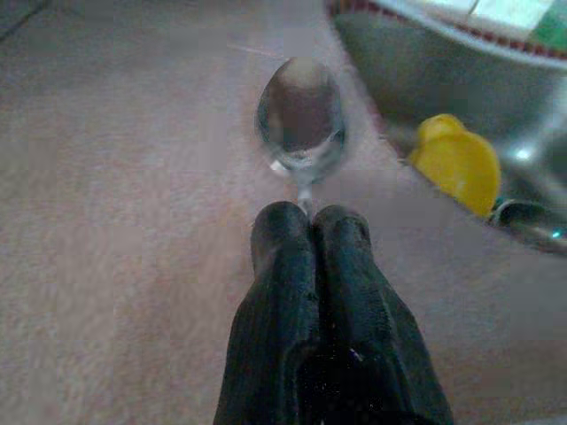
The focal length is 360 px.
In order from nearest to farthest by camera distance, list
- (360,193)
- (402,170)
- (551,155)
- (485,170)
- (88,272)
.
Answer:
(88,272) → (360,193) → (402,170) → (485,170) → (551,155)

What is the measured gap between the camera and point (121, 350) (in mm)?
87

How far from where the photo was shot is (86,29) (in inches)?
7.24

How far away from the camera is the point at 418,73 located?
1.414 ft

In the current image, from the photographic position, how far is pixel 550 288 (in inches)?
5.58

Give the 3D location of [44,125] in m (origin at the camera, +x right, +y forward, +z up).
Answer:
(-0.091, 0.131, 0.033)

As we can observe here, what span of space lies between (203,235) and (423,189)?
0.343 feet

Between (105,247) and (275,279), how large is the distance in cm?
6.3

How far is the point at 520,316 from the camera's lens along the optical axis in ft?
0.42

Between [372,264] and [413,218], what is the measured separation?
8.1cm

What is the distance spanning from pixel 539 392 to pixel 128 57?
0.713 feet

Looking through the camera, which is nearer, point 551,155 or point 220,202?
point 220,202

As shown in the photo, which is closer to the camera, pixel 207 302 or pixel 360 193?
pixel 207 302

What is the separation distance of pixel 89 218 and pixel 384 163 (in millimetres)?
126

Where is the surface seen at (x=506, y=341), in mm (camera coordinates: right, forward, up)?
(73, 119, -43)

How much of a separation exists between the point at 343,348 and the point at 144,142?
0.11 metres

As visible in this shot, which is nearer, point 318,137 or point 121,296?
point 121,296

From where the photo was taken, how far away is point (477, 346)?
115mm

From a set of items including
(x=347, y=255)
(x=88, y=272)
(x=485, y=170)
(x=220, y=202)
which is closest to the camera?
(x=347, y=255)

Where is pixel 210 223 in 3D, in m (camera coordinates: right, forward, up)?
(-0.026, 0.120, -0.004)

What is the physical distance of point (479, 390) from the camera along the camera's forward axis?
0.10 meters

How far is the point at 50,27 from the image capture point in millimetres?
176

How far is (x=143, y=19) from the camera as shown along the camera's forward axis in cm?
20.8
